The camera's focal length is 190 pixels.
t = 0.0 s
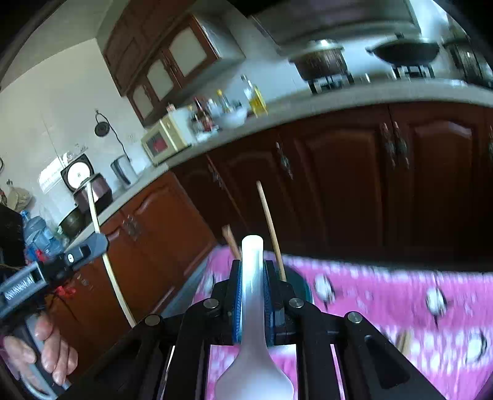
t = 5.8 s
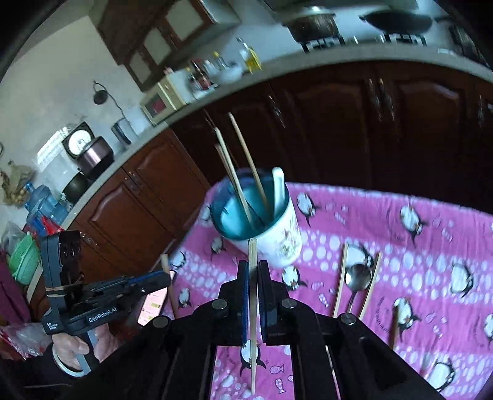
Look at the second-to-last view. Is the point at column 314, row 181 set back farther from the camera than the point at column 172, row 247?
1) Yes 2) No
2)
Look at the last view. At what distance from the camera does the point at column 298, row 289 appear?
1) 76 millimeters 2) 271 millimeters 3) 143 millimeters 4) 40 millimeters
2)
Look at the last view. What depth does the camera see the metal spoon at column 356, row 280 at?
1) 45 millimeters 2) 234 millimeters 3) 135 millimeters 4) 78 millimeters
2)
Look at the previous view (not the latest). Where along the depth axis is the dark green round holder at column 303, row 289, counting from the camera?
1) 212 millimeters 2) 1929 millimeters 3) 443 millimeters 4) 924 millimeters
1)
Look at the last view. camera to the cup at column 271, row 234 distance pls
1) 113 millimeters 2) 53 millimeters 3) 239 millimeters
3)
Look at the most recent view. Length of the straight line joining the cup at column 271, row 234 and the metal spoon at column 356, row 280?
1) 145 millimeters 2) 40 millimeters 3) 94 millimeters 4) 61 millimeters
1)
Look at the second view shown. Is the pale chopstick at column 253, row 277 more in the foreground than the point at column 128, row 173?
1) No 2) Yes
2)
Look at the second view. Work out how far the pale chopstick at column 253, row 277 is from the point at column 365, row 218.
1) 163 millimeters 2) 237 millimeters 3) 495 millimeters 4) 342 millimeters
2)
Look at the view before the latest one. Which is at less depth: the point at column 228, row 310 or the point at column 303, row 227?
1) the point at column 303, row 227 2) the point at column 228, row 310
2)
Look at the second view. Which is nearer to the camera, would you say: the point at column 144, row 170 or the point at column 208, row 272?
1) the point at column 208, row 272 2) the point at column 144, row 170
1)
